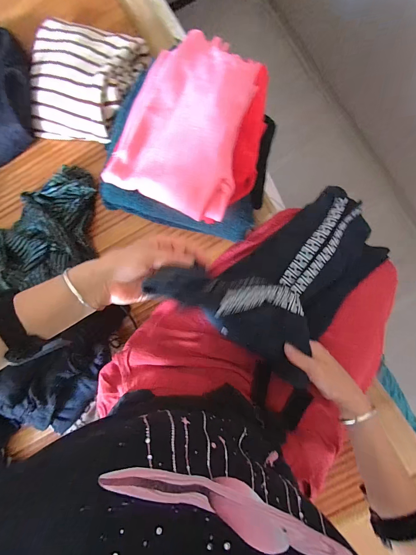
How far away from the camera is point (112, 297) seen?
0.317m

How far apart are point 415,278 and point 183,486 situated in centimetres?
123.3

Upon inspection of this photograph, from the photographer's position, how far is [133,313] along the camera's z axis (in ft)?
1.920

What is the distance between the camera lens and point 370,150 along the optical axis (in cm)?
102.2

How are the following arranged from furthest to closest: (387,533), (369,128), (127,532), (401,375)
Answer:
(401,375), (369,128), (387,533), (127,532)

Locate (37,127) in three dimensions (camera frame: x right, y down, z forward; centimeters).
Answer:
(-36.0, -31.6, 58.0)

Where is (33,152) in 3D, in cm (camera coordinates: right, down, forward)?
(-38.0, -27.3, 59.9)

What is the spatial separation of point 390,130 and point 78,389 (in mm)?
1187

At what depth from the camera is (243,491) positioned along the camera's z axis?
9.07 inches

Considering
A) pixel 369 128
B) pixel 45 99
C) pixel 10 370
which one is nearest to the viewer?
pixel 10 370

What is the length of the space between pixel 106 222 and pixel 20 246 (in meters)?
0.173

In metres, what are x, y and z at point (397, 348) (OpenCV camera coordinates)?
(0.806, 0.303, 1.170)

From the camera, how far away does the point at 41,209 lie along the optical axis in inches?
22.44

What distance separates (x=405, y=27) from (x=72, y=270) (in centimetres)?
105.9

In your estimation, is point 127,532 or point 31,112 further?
point 31,112

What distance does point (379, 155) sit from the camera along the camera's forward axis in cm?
100.0

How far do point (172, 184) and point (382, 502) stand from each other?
1.644 ft

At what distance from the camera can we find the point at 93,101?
1.626 ft

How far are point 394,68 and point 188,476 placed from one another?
115.1 centimetres

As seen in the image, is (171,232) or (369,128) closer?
(171,232)

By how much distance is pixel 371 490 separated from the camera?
13.97 inches

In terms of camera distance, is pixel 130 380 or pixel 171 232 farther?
pixel 171 232

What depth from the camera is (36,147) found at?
0.598 m
